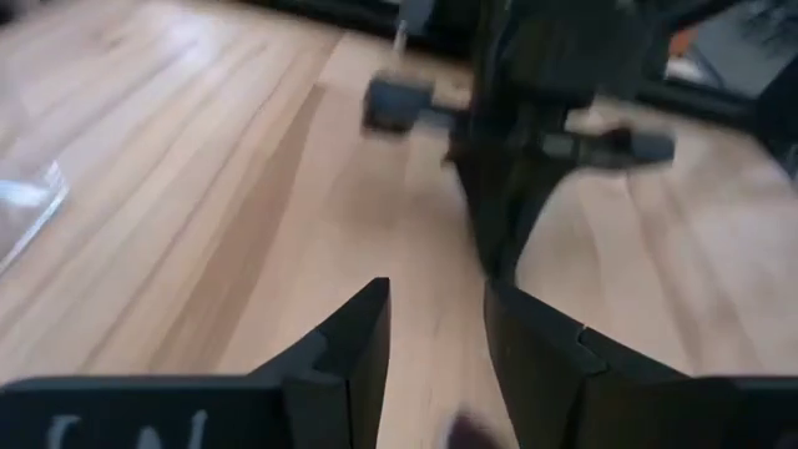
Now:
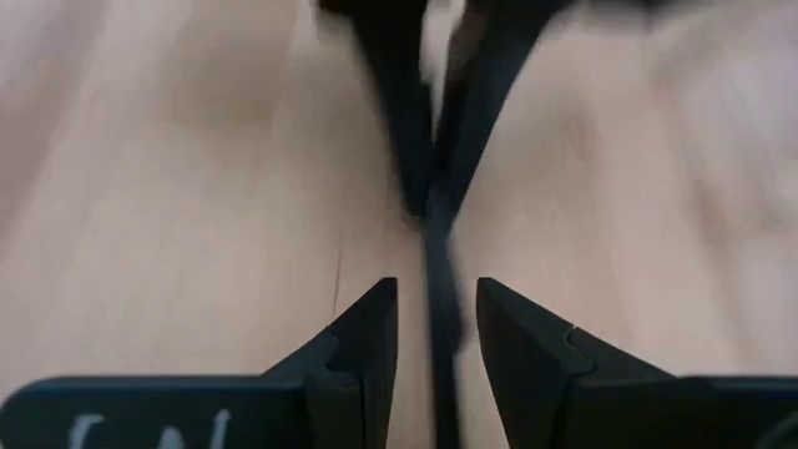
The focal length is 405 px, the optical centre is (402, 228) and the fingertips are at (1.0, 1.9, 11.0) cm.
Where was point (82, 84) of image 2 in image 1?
[291, 195]
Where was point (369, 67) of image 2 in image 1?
[464, 191]
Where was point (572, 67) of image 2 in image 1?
[585, 209]
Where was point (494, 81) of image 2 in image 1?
[537, 197]
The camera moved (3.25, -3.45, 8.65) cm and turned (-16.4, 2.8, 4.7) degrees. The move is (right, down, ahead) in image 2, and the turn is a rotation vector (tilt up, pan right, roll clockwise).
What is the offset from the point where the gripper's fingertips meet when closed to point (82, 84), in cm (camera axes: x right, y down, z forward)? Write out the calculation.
Match in image 1: (291, 195)
Lens distortion: small
Corrected for the turn = (291, 195) rotated by (16.4, -2.8, -4.7) degrees = (254, 82)
Parallax in x = 254 - 82 = 172 px
Pixels from centre = 254 - 402 = -148 px
Depth = (focal length * move right - pixels from centre * move ahead) / parallax = (405 * 3.25 - (-148) * 8.65) / 172 = (1316.25 - (-1280.2)) / 172 = 2596.45 / 172 = 15.1 cm
Right of the camera: about -12.1 cm
Down from the camera: about -5.4 cm
Offset = (right, down, depth) - fingertips = (-12.1, -5.4, 15.1) - (1.0, 1.9, 11.0) = (-13.1, -7.3, 4.1) cm
Would the fingertips close on that exact spot? no
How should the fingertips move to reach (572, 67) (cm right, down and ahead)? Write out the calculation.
Match in image 1: (585, 209)
Lens distortion: small
Corrected for the turn = (585, 209) rotated by (16.4, -2.8, -4.7) degrees = (565, 74)
Parallax in x = 565 - 572 = -7 px, too small to triangulate
Depth: about 19.9 cm
Right of the camera = (x - centre x) * depth / focal length = (572 - 402) * 19.9 / 405 = 8.4 cm
Down from the camera = (y - centre y) * depth / focal length = (67 - 228) * 19.9 / 405 = -7.9 cm
Offset = (right, down, depth) - fingertips = (8.4, -7.9, 19.9) - (1.0, 1.9, 11.0) = (7.4, -9.8, 8.9) cm
Would the fingertips close on that exact spot? no
